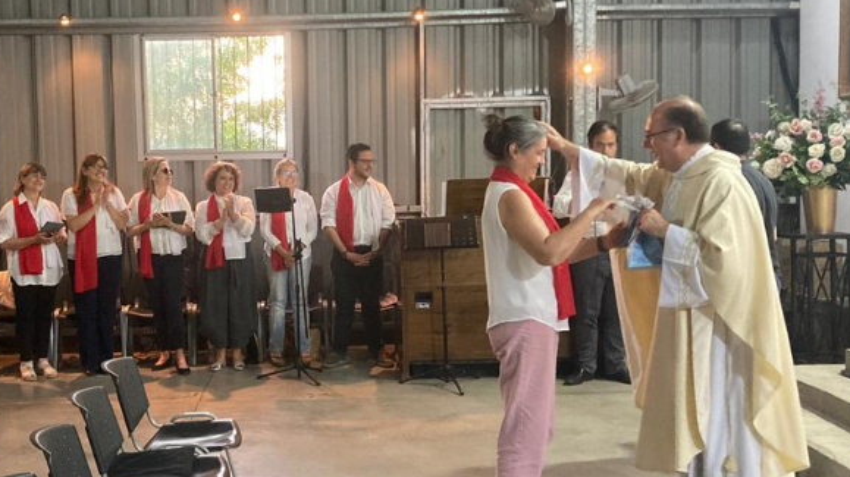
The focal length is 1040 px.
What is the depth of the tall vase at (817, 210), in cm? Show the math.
Edge pixels: (820, 186), (820, 234)
Actual span ≈ 34.2 cm
Span in pixels = 234 − 186 = 48 px
Distance = focal length × actual span / span in pixels = 1040 × 34.2 / 48 = 741.0 cm
